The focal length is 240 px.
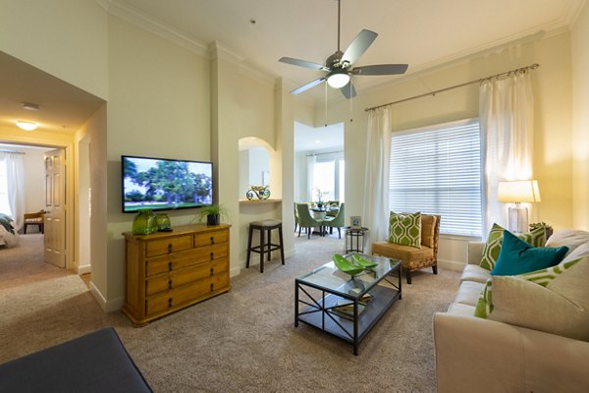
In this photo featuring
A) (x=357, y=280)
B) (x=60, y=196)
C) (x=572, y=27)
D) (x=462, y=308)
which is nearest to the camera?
(x=462, y=308)

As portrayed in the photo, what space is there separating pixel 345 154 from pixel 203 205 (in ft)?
9.50

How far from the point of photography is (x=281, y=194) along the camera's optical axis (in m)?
4.31

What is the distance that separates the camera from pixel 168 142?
291cm

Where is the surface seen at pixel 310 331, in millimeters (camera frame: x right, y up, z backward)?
(141, -1179, -2070)

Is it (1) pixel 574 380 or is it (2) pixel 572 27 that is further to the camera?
(2) pixel 572 27

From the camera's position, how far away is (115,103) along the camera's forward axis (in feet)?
8.14

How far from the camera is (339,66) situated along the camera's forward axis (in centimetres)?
230

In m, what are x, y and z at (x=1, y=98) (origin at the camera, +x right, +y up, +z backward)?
(-2.83, 0.94, -2.29)

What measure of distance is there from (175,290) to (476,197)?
4158 millimetres

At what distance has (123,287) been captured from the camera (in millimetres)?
2555

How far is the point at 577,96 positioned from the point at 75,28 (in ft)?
17.1

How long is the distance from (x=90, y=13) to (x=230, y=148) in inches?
74.1

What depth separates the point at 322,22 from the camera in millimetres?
2775

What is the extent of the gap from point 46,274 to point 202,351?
11.5 feet

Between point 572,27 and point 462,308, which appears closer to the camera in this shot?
point 462,308

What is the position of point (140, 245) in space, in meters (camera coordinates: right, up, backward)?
(-1.42, -0.45, -2.19)

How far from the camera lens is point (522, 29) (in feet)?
9.64

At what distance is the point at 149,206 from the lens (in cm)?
264

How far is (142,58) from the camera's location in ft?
8.87

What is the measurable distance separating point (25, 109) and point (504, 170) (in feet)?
19.1

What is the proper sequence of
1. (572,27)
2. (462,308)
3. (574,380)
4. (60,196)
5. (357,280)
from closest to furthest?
(574,380), (462,308), (357,280), (572,27), (60,196)
